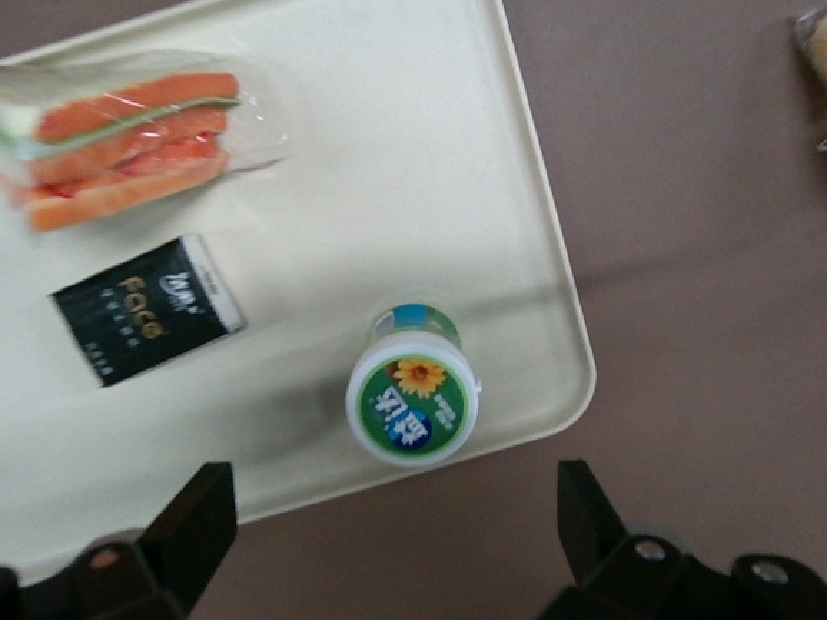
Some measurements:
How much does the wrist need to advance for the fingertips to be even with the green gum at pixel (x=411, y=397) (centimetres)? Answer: 7.1 centimetres.
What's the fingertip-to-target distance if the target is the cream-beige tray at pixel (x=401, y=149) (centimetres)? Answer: 18.1 centimetres.
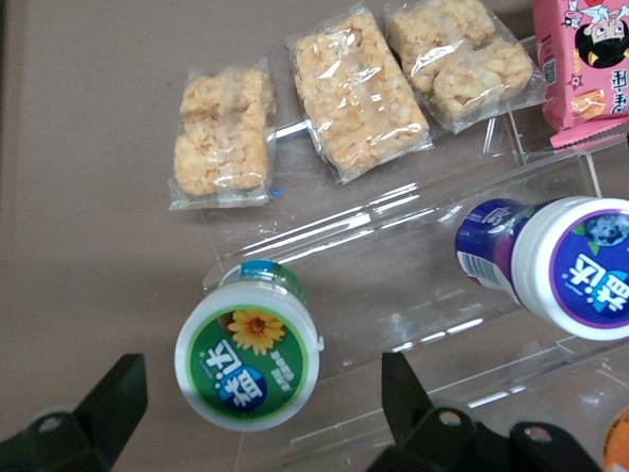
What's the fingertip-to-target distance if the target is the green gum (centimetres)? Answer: 0.7 centimetres.
